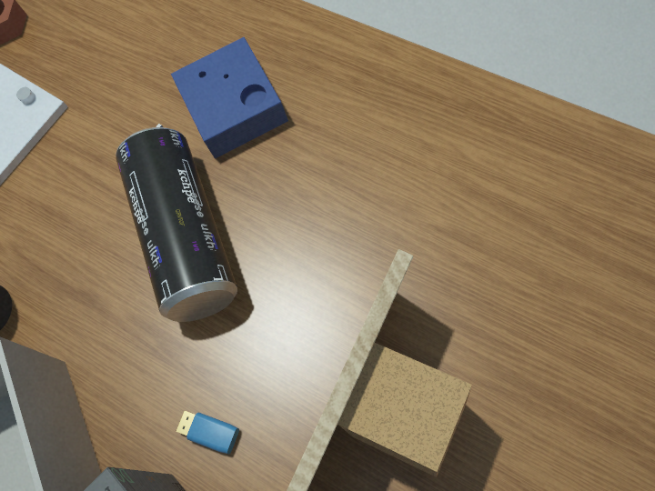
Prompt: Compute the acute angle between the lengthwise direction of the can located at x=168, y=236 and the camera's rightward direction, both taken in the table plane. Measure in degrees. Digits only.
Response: 69

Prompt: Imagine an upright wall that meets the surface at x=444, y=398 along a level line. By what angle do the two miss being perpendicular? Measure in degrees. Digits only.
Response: 0

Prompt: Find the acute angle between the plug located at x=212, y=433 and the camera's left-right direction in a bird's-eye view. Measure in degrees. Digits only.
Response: 20

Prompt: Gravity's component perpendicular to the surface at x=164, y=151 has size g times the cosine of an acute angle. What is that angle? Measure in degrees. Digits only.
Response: 30

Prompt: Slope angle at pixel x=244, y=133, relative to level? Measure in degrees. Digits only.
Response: 90

